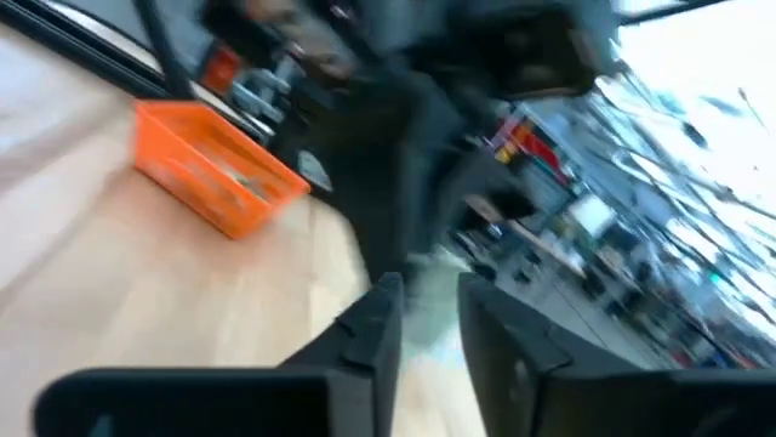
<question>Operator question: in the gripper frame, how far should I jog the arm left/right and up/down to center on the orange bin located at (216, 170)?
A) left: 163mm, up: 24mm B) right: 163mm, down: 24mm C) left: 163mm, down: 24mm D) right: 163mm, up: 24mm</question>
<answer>C</answer>
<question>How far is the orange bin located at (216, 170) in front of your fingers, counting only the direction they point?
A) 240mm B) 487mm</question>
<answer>A</answer>
